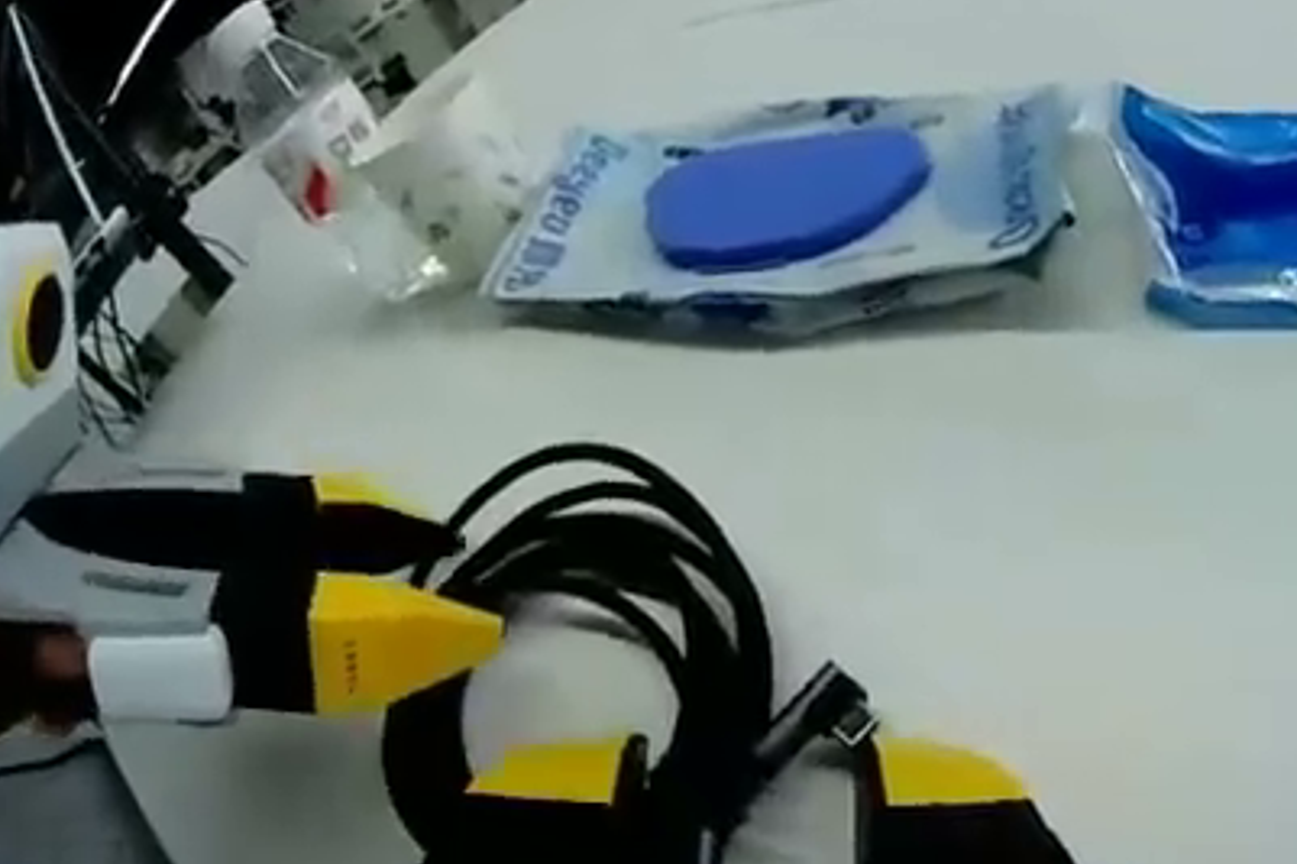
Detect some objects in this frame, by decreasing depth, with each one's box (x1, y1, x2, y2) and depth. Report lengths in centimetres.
1. clear plastic bottle: [210, 3, 446, 301], 23.2 cm
2. wet wipes package: [485, 87, 1077, 337], 21.0 cm

